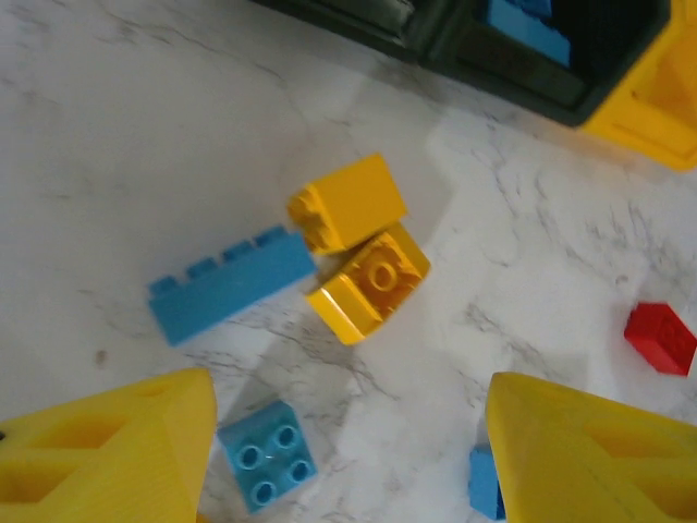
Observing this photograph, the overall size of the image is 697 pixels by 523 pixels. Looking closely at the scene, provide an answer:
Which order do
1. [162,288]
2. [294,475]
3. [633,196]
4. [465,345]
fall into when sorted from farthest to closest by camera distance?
[633,196]
[465,345]
[294,475]
[162,288]

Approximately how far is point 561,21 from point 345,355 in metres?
0.243

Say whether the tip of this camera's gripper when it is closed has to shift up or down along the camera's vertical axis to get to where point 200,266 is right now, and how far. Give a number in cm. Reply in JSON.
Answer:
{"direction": "up", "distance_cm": 2.7}

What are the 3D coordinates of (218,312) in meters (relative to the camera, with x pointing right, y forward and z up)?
(-0.048, 0.158, -0.019)

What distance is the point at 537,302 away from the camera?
27.4 centimetres

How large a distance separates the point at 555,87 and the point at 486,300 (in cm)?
12.9

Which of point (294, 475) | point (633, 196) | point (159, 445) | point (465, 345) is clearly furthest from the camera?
point (633, 196)

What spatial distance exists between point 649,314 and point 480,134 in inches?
7.11

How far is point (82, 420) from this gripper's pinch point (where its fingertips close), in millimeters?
52

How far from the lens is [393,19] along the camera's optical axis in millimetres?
197

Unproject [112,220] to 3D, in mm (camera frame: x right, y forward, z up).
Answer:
(-96, 173, 16)

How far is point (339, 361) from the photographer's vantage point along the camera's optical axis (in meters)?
0.211

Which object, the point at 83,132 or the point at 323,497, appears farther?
the point at 323,497

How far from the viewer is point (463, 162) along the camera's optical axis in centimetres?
25.6

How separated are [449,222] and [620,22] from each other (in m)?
0.145

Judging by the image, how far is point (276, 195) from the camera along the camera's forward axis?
8.03 inches

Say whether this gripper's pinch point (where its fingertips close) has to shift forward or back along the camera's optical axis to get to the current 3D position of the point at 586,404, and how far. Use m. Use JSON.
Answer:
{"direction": "back", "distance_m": 0.021}

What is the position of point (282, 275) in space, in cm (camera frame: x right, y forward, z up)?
(-2.6, 17.0, -0.6)

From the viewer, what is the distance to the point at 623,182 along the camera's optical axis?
325mm

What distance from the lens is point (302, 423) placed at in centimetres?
20.1

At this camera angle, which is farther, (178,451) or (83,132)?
(83,132)

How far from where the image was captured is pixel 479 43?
21.4 centimetres

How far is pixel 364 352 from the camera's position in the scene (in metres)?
0.217

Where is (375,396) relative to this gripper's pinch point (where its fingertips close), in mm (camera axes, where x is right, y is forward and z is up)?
(13, 123, -40)

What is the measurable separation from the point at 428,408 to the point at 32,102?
0.752 ft

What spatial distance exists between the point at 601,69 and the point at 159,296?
0.262 metres

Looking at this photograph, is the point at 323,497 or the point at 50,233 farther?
the point at 323,497
